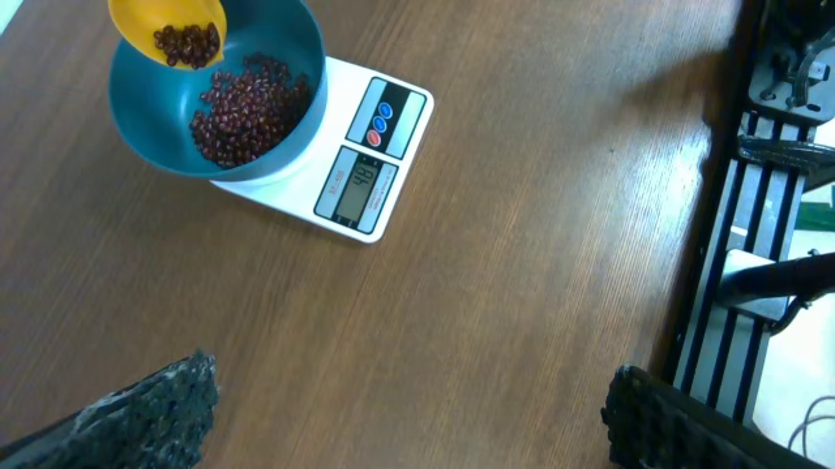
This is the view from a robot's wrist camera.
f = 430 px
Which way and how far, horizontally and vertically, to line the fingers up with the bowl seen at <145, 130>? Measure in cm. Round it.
left 21 centimeters; up 0 centimeters

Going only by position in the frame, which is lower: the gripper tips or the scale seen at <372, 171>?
the gripper tips

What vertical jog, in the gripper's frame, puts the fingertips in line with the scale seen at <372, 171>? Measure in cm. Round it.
down 4 centimeters

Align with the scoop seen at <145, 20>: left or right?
left

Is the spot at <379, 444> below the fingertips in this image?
yes

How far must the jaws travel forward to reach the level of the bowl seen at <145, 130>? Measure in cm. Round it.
26 centimeters

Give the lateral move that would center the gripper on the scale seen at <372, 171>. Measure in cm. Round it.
left 4 centimeters

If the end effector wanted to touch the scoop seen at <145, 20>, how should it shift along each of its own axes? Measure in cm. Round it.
left 18 centimeters; up 8 centimeters; forward 24 centimeters

